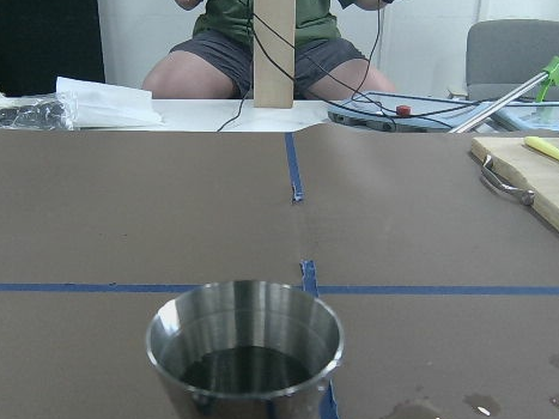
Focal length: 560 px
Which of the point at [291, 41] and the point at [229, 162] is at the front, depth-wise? Closer: the point at [229, 162]
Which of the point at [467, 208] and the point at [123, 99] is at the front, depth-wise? Closer: the point at [467, 208]
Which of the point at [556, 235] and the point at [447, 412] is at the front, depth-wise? Closer: the point at [447, 412]
